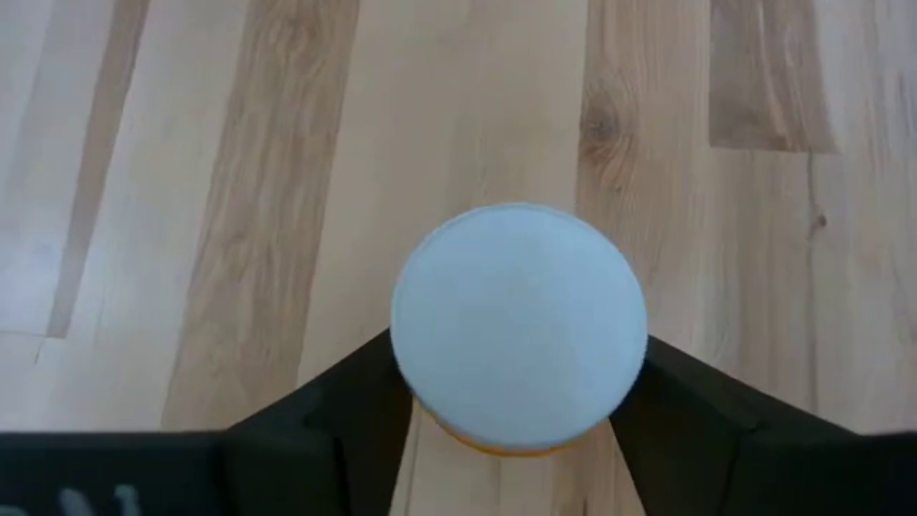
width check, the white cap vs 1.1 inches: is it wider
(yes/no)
Yes
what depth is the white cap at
It's roughly 3.1 inches from the lens.
